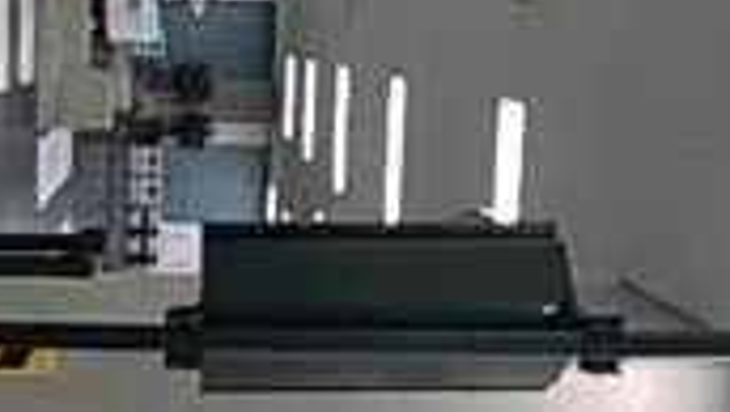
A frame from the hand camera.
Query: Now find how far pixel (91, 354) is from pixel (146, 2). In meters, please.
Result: about 7.90 metres
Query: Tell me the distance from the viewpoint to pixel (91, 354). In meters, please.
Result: about 2.45 metres
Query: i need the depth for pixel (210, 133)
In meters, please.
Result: about 11.09 metres
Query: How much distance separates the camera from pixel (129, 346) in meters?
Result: about 1.68 metres
